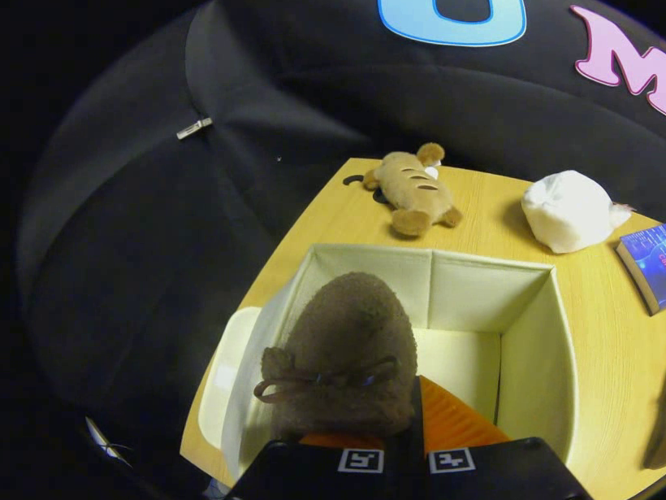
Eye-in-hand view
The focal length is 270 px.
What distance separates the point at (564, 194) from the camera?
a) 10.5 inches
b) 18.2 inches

a) 10.5 inches

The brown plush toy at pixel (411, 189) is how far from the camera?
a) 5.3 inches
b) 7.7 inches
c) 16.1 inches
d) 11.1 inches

c) 16.1 inches

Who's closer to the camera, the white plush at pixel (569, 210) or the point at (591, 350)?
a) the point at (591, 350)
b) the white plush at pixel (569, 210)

a) the point at (591, 350)

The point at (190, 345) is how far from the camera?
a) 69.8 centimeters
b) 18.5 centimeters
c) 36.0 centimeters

a) 69.8 centimeters

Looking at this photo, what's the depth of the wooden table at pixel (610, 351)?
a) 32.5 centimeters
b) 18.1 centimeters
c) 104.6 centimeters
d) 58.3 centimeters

b) 18.1 centimeters

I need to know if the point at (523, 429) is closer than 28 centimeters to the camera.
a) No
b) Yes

b) Yes

